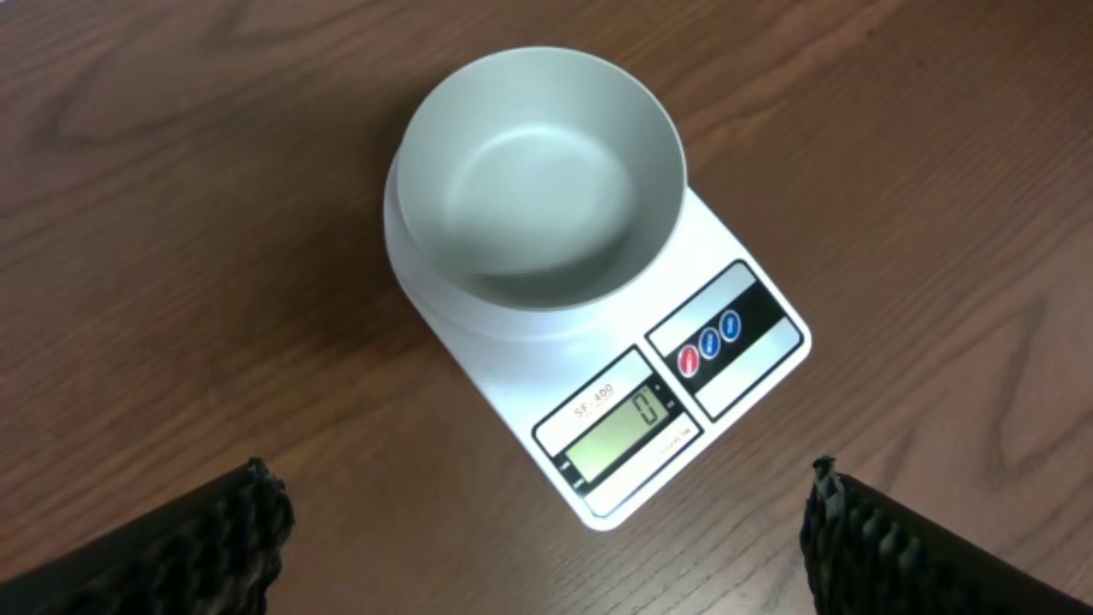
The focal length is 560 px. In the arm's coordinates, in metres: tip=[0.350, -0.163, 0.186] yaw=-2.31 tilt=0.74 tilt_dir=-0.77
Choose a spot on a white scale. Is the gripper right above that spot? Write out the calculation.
White scale: at (620, 378)
Spot straight below the gripper: (536, 481)
Offset right in the image: about 0.040 m
Offset up in the image: about 0.049 m
Image right, in the arm's axes = (cos(yaw), sin(yaw)) = (cos(-2.31), sin(-2.31)) = (-0.674, -0.739)
Image up, in the arm's axes = (-sin(yaw), cos(yaw)) = (0.739, -0.674)
Move = offset right * image right + offset up * image up = 0.040 * (-0.674, -0.739) + 0.049 * (0.739, -0.674) = (0.009, -0.063) m
Target = tip + move = (0.350, -0.163) + (0.009, -0.063) = (0.359, -0.226) m
Distance to move = sqrt(0.009^2 + (-0.063)^2) = 0.064 m
Lined up (within 0.02 m)? 0.064 >= 0.02, so no
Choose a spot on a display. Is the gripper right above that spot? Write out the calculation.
Display: at (639, 412)
Spot straight below the gripper: (536, 481)
Offset right in the image: about 0.050 m
Offset up in the image: about 0.033 m
Image right, in the arm's axes = (cos(yaw), sin(yaw)) = (cos(-2.31), sin(-2.31)) = (-0.674, -0.739)
Image up, in the arm's axes = (-sin(yaw), cos(yaw)) = (0.739, -0.674)
Move = offset right * image right + offset up * image up = 0.050 * (-0.674, -0.739) + 0.033 * (0.739, -0.674) = (-0.009, -0.059) m
Target = tip + move = (0.350, -0.163) + (-0.009, -0.059) = (0.341, -0.222) m
Distance to move = sqrt((-0.009)^2 + (-0.059)^2) = 0.060 m
Lined up (within 0.02 m)? 0.060 >= 0.02, so no
